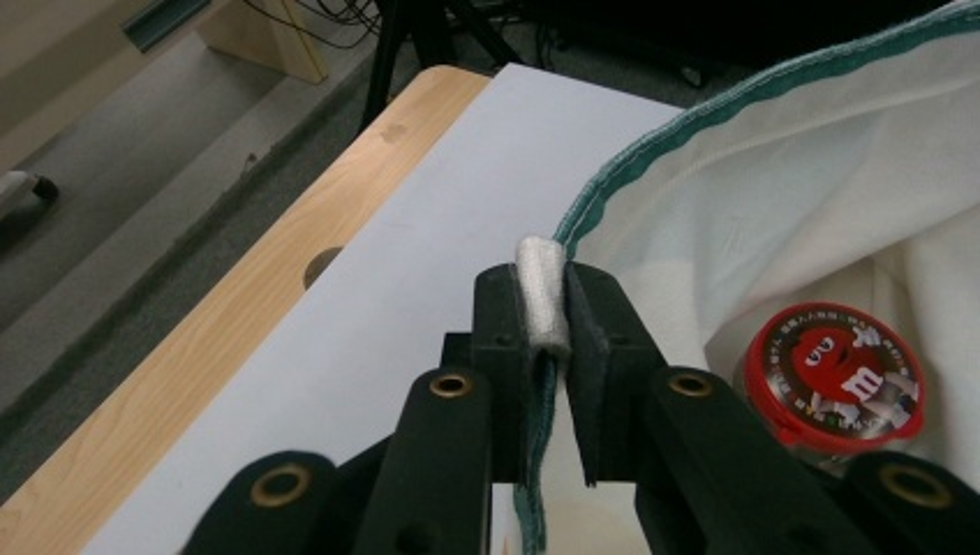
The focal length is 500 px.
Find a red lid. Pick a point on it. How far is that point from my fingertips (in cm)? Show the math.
Where the fingertips would meet: pixel (533, 311), depth ≈ 11.4 cm
Red lid: pixel (835, 387), depth ≈ 20.6 cm
Ahead = object depth - fingertip depth = 20.6 - 11.4 = 9.2 cm
Right of the fingertips ≈ 13.3 cm
Down from the fingertips ≈ 3.8 cm
Distance = √(ahead² + right² + down²) = √(9.2² + 13.3² + 3.8²) = 16.6 cm
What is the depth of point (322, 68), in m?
1.509
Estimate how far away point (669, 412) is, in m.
0.064
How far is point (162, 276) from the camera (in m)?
1.269
